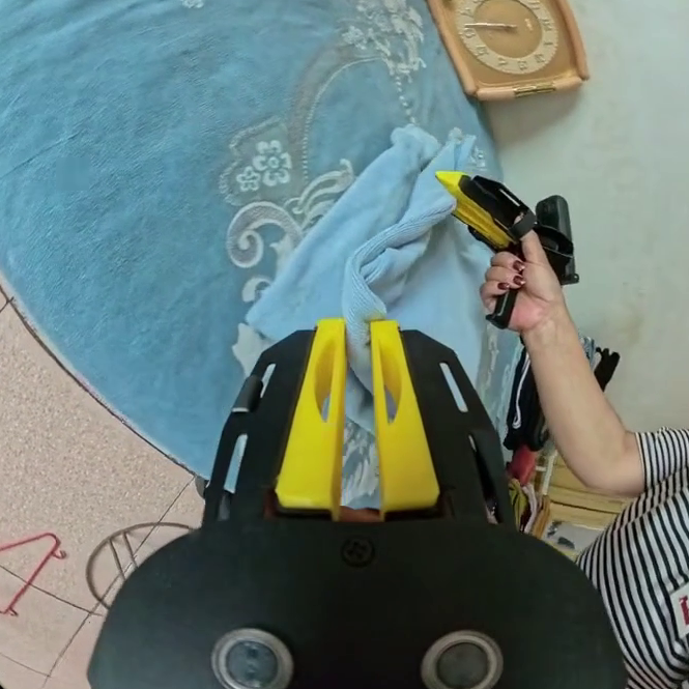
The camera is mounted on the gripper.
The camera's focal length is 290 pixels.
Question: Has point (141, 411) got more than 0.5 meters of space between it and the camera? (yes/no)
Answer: no

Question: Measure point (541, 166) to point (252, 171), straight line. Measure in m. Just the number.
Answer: 1.198

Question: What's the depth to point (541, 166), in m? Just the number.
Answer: 0.858

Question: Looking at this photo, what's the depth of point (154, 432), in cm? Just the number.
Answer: 23.1

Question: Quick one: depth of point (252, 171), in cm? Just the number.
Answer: 25.0

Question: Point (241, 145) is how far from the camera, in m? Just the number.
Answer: 0.235

